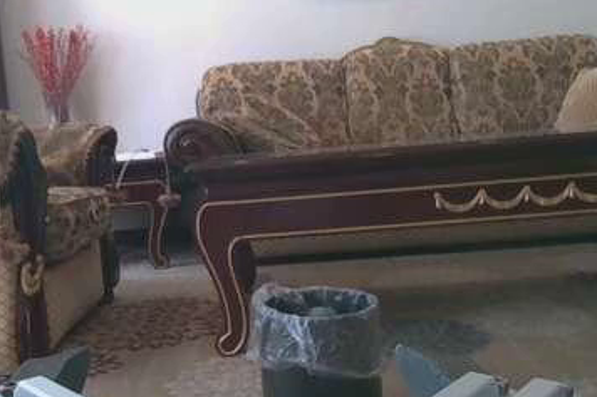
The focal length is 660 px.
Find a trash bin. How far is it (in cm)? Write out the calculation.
Pixel: (317, 345)
Edge pixels: (249, 350), (384, 350)
Size in the image = 384 - 249 = 135 px
True size: about 22.7 cm
Distance from the camera = focal length * true size / size in the image = 660 * 22.7 / 135 = 111.0 cm
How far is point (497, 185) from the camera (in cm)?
159.7
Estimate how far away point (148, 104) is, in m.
3.672
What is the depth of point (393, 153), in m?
1.462
